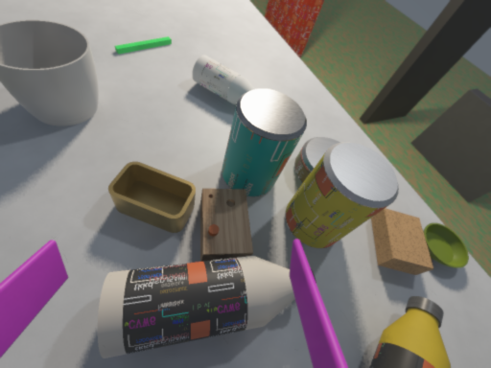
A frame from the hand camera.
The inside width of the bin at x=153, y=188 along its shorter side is 3.9 cm.
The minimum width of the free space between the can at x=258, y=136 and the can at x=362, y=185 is 2.8 cm.
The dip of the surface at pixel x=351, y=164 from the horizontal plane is 0°.
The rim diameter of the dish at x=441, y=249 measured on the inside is 5.6 cm.
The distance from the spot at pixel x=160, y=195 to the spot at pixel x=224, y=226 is 8.9 cm.
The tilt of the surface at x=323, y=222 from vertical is 0°.
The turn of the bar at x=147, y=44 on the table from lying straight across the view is 42°.
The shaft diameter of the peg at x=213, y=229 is 1.0 cm.
